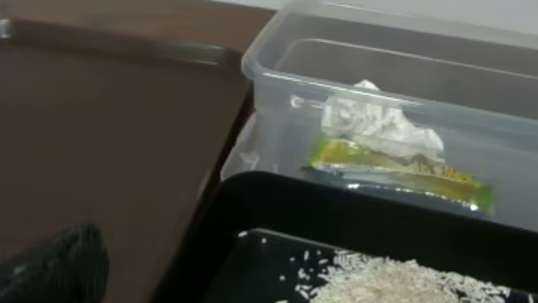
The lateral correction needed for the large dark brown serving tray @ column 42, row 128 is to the left.
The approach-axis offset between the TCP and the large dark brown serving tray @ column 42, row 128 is 255 millimetres.
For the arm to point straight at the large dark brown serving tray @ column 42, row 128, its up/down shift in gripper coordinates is 117 millimetres down.
